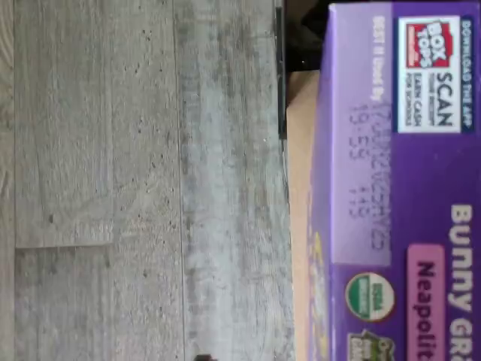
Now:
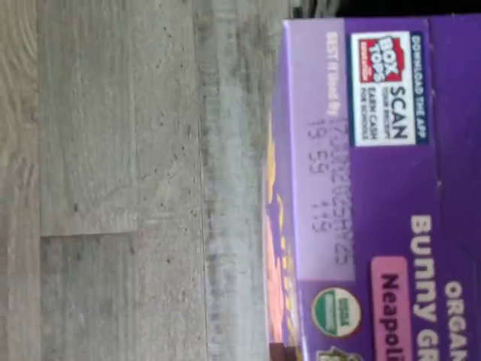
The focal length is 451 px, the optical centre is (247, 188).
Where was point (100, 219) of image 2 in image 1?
[75, 231]
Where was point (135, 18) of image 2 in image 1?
[113, 20]
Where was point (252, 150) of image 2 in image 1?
[234, 157]
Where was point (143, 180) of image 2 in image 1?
[120, 189]
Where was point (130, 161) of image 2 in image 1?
[106, 170]
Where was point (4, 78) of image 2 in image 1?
out of view
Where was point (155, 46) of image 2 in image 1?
[134, 49]
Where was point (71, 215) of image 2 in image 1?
[45, 226]
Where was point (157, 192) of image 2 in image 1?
[134, 202]
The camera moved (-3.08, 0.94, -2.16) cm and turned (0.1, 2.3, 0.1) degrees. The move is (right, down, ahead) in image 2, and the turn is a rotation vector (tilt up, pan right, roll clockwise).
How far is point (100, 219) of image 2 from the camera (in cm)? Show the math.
Same point in image 1: (75, 231)
Lens distortion: small
Without the rotation = (75, 231) rotated by (-0.1, -2.3, -0.1) degrees = (54, 233)
Disparity in x = 54 - 100 = -46 px
Pixels from centre = 54 - 247 = -193 px
Depth = (focal length × move right - pixels from centre × move ahead) / disparity = (451 × (-3.08) - (-193) × (-2.16)) / (-46) = (-1389.08 - 416.88) / (-46) = -1805.96 / (-46) = 39.3 cm
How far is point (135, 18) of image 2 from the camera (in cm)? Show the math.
Same point in image 1: (113, 20)
Lens distortion: small
Without the rotation = (113, 20) rotated by (-0.1, -2.3, -0.1) degrees = (93, 19)
Disparity in x = 93 - 135 = -42 px
Pixels from centre = 93 - 247 = -154 px
Depth = (focal length × move right - pixels from centre × move ahead) / disparity = (451 × (-3.08) - (-154) × (-2.16)) / (-42) = (-1389.08 - 332.64) / (-42) = -1721.72 / (-42) = 41.0 cm
